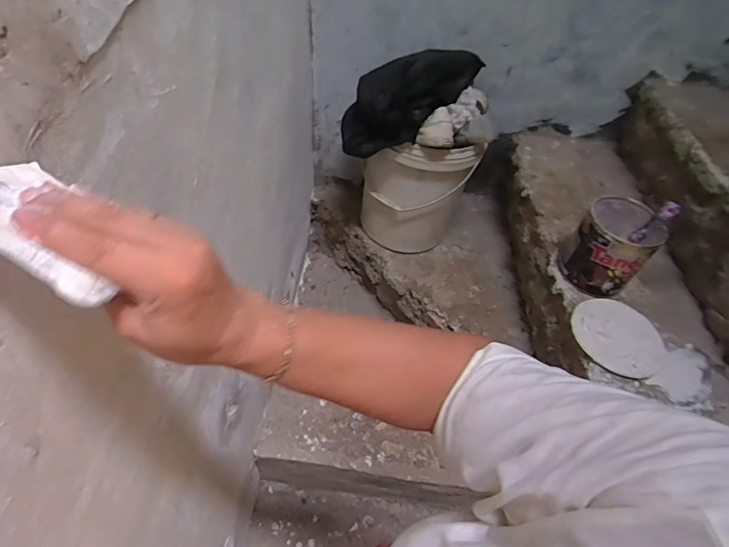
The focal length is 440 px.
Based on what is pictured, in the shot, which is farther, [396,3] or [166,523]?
[396,3]

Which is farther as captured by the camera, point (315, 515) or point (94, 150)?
point (315, 515)

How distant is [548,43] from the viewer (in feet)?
3.353

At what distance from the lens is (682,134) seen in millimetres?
1010

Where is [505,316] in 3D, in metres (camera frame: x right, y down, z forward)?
(0.352, 0.107, 1.104)

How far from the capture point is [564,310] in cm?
90.3

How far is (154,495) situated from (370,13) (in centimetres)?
103.2

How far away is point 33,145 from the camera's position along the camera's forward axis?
0.927ft

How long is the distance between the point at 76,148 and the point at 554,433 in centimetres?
38.5

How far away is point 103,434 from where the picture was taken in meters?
0.413

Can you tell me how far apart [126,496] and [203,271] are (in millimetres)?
375

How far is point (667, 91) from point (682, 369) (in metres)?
0.745

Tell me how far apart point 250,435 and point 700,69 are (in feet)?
4.937

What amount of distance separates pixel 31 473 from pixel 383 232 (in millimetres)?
976

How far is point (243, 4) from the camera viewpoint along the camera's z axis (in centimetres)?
62.5

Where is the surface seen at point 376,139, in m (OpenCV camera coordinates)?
(0.025, -0.289, 0.954)

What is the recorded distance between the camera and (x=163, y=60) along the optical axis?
1.422 ft

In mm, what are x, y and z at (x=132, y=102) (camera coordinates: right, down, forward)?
(-204, -151, 388)

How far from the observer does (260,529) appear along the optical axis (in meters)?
1.113

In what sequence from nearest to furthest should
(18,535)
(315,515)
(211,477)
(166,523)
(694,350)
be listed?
(18,535)
(166,523)
(211,477)
(694,350)
(315,515)

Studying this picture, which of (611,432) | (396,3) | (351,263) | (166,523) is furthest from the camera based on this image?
(351,263)

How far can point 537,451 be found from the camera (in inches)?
10.41

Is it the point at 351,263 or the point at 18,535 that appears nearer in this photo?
the point at 18,535
